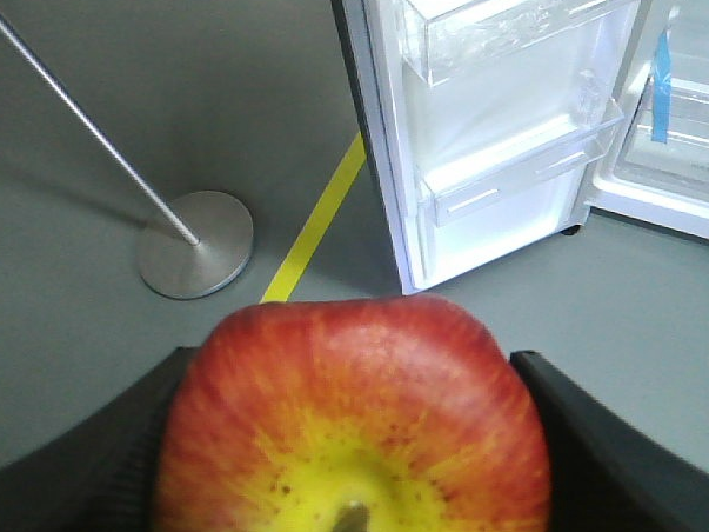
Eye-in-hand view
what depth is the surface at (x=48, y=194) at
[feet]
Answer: It's roughly 5.0 feet from the lens.
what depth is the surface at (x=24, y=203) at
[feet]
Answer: It's roughly 5.0 feet from the lens.
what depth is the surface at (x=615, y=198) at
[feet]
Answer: It's roughly 3.8 feet from the lens.
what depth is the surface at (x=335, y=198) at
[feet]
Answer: It's roughly 4.5 feet from the lens.
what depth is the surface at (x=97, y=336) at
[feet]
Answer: It's roughly 4.3 feet from the lens.
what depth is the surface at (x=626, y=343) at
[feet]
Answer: It's roughly 3.6 feet from the lens.
